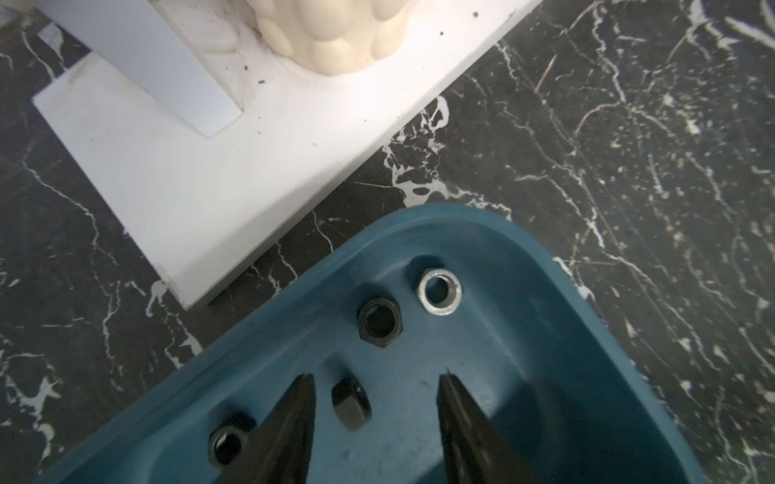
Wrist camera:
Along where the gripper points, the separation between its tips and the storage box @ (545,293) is 2.1 centimetres.
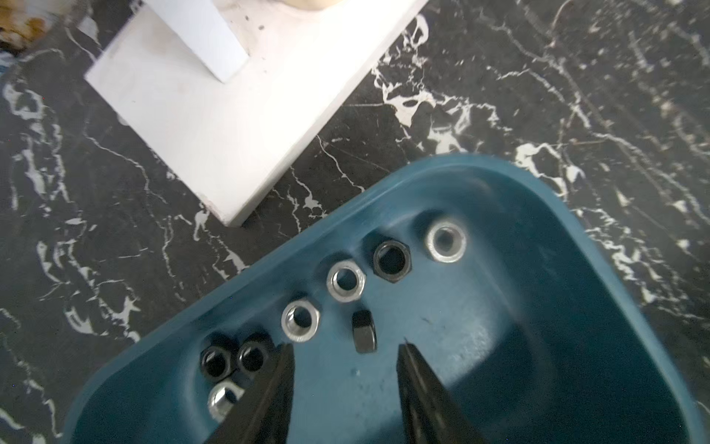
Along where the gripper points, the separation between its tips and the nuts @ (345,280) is 6.6 centimetres.
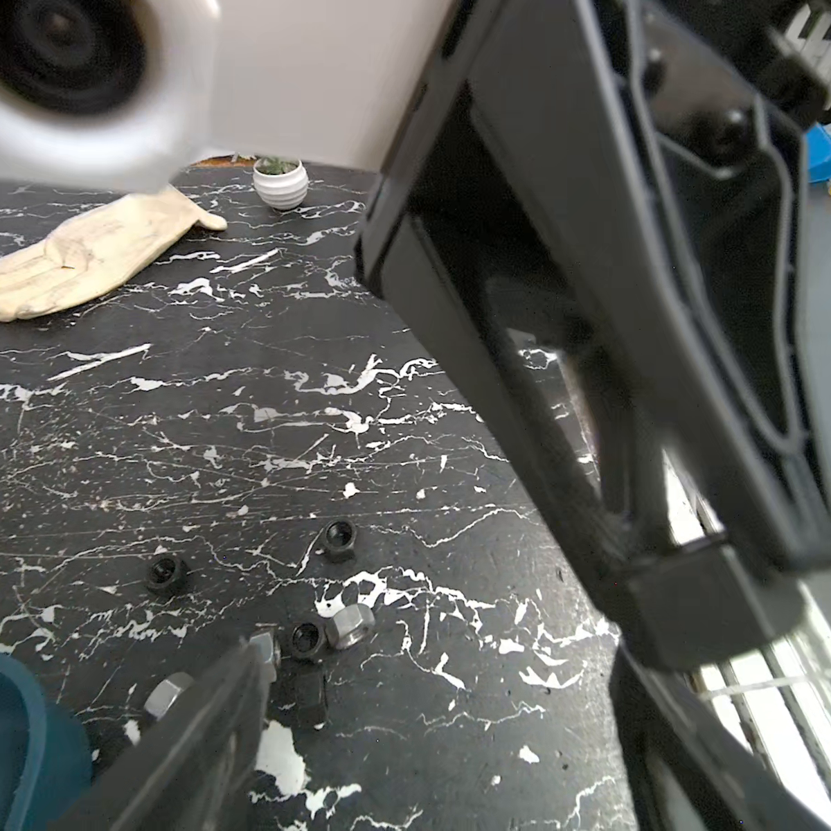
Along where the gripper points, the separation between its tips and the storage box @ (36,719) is 5.2 centimetres.
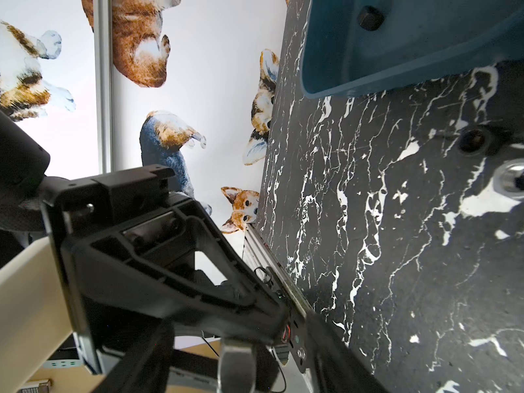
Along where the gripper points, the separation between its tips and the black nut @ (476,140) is 10.3 centimetres.
